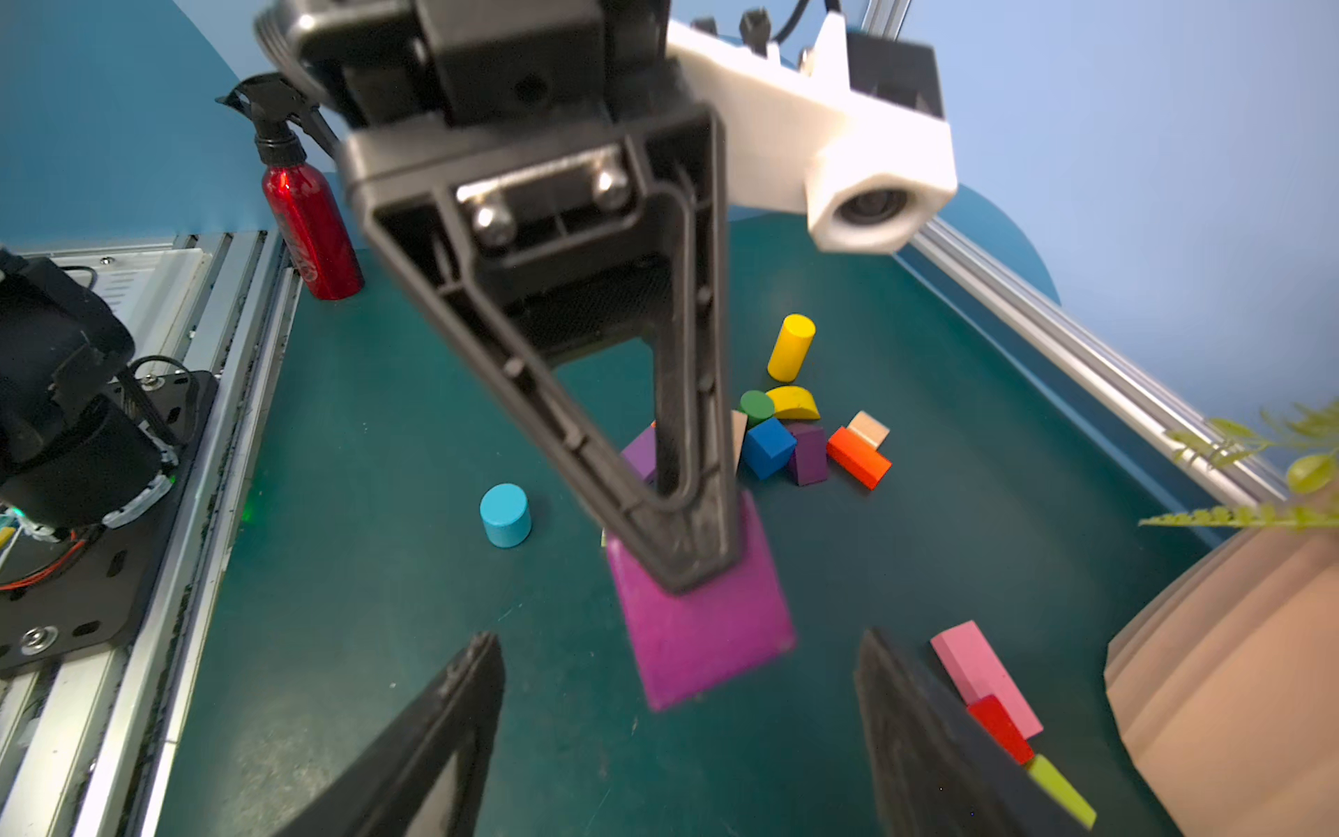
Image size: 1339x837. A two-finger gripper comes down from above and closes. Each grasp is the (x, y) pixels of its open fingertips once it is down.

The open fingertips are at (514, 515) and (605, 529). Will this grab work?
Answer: No

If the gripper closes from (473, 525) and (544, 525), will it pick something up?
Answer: Yes

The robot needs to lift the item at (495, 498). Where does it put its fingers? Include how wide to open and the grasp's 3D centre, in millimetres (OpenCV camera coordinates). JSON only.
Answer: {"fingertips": [[469, 536], [545, 514]], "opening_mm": 51, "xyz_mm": [-114, 86, 329]}

